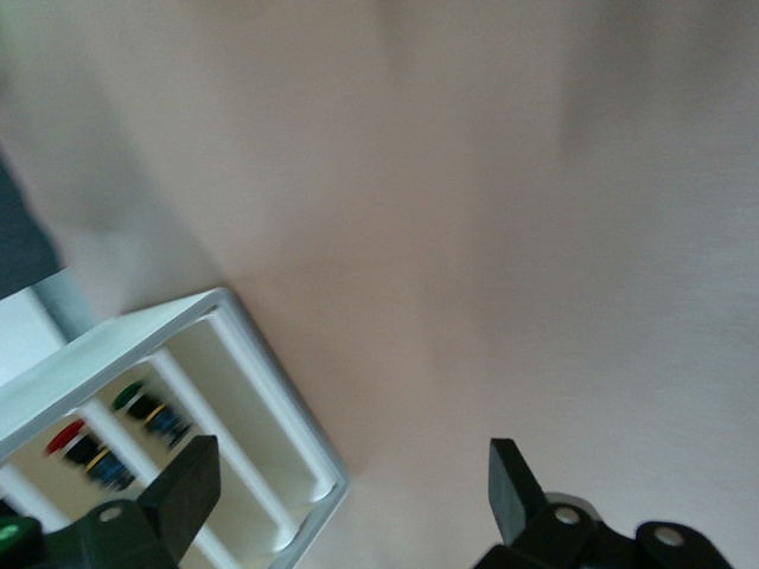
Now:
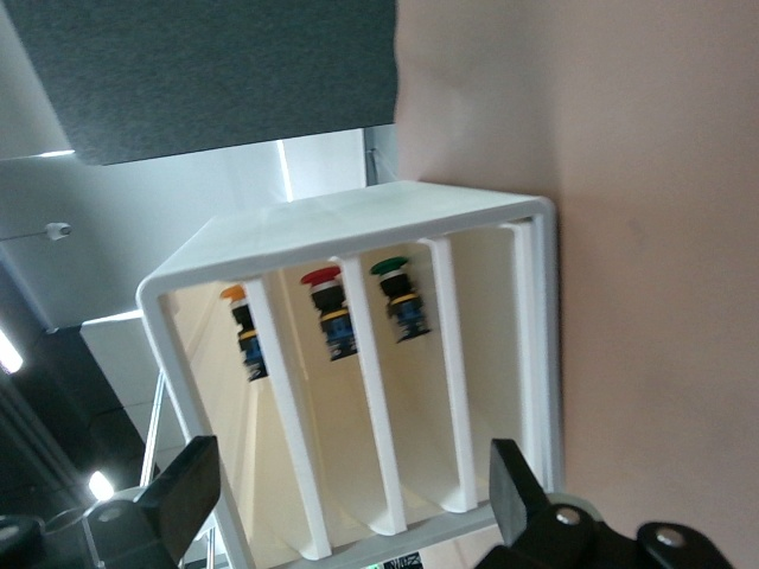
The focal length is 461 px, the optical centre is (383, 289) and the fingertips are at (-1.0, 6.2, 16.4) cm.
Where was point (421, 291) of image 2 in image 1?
[166, 399]
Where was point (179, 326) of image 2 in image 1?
out of view
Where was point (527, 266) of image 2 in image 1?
[233, 337]
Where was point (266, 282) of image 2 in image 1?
[16, 464]
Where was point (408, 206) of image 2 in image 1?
[118, 340]
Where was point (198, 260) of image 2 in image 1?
out of view
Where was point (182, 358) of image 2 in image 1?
out of view
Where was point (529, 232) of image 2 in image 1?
[221, 314]
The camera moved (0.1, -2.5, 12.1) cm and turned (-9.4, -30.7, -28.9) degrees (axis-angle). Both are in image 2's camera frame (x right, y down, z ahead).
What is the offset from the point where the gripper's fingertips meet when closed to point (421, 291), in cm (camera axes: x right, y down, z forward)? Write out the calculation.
Match in image 1: (166, 399)
Lens distortion: small
Without the rotation = (166, 399) rotated by (9.4, 30.7, 28.9) degrees = (415, 269)
Parallax in y = 269 - 291 = -22 px
Pixels from centre = 269 - 289 = -20 px
Depth = (focal length * move down - pixels from centre * move ahead) / parallax = (461 * (-2.5) - (-20) * 12.1) / (-22) = (-1152.5 - (-242)) / (-22) = -910.5 / (-22) = 41.4 cm
Right of the camera = (x - centre x) * depth / focal length = (421 - 383) * 41.4 / 461 = 3.4 cm
Down from the camera = (y - centre y) * depth / focal length = (291 - 289) * 41.4 / 461 = 0.2 cm
Offset = (right, down, depth) - fingertips = (3.4, 0.2, 41.4) - (-1.0, 6.2, 16.4) = (4.4, -6.0, 25.0) cm
Would the fingertips close on that exact spot? no
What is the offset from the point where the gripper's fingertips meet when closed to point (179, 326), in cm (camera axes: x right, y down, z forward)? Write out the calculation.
Match in image 1: out of view, so can't triangulate
Estimated depth: about 31.8 cm
Right of the camera = (x - centre x) * depth / focal length = (179 - 383) * 31.8 / 461 = -14.1 cm
Down from the camera = (y - centre y) * depth / focal length = (326 - 289) * 31.8 / 461 = 2.6 cm
Offset = (right, down, depth) - fingertips = (-14.1, 2.6, 31.8) - (-1.0, 6.2, 16.4) = (-13.1, -3.6, 15.4) cm
Would the fingertips close on that exact spot? no
